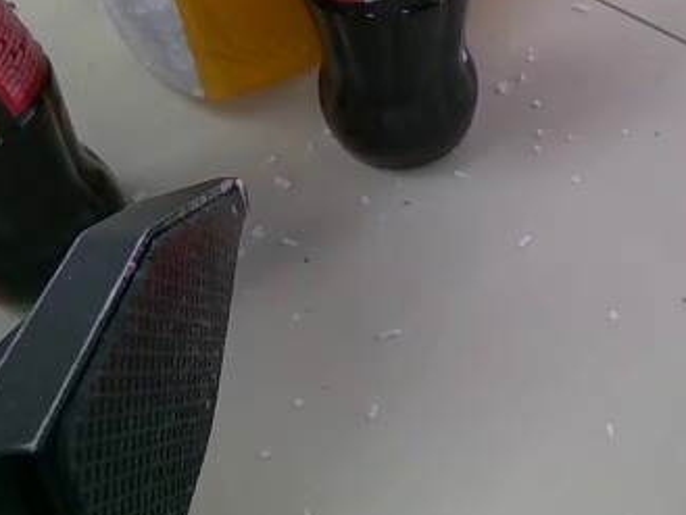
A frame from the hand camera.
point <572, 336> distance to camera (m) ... 0.253
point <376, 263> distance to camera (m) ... 0.277
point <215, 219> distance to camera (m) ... 0.092
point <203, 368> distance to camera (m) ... 0.087
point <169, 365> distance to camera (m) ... 0.078
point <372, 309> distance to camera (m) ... 0.268
